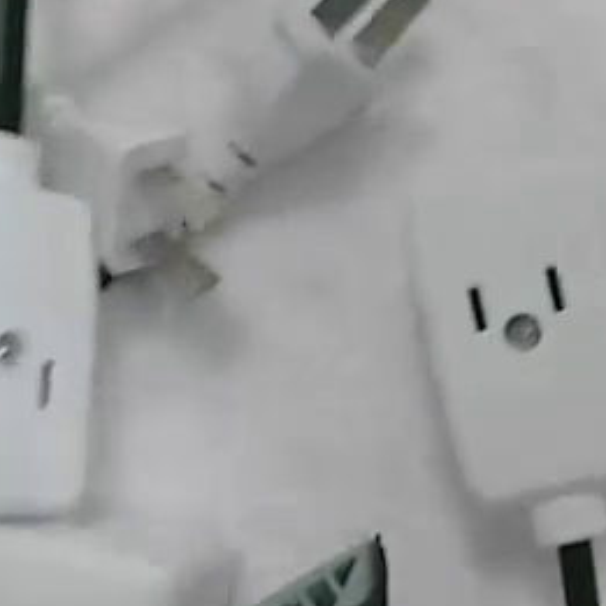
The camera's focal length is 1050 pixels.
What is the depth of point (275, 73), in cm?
16.5
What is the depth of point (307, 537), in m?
0.17
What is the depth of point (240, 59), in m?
0.17
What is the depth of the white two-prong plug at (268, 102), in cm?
16.8
